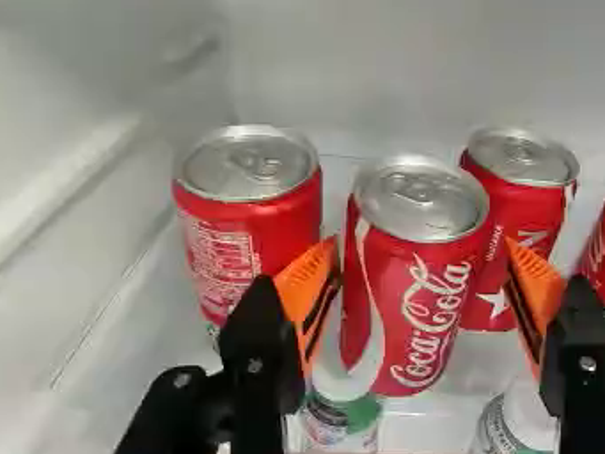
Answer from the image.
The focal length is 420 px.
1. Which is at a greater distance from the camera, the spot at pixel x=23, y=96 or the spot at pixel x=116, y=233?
the spot at pixel x=116, y=233
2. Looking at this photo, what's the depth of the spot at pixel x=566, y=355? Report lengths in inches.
about 4 in
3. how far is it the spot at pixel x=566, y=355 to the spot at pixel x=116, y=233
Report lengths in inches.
about 9 in
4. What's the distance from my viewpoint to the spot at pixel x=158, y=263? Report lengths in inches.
about 11 in
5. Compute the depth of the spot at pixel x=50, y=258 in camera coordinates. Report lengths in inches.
about 8 in
